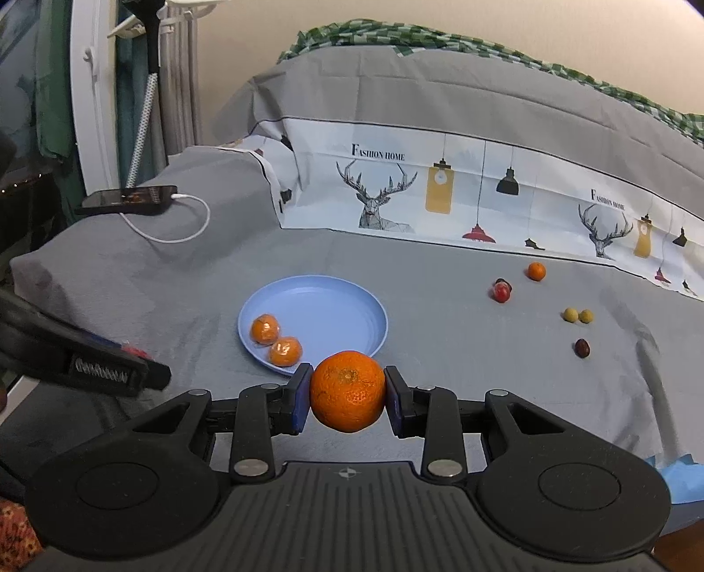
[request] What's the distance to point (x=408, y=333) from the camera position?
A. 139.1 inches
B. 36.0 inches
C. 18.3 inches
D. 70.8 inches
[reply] C
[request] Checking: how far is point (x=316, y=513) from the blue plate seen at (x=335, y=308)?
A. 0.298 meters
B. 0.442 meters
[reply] B
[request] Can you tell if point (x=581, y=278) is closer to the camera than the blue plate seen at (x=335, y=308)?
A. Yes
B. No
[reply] B
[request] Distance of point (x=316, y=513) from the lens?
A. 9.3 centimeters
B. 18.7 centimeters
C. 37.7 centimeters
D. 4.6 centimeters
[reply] D
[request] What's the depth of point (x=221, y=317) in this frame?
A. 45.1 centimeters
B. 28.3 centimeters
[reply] A
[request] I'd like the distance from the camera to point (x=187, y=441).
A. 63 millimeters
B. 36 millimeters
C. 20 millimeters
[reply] A
